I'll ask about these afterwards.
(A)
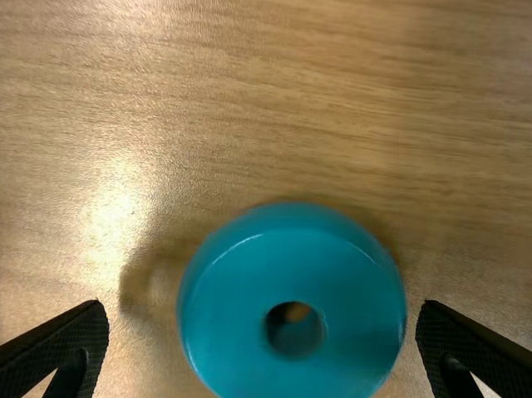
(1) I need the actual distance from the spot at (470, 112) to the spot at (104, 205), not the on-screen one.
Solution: 4 inches
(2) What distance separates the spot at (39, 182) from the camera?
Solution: 4 inches
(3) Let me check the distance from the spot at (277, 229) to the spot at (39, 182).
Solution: 3 inches
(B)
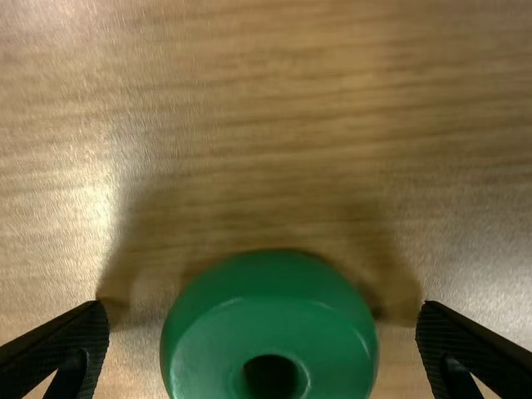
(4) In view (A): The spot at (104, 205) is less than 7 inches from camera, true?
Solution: yep
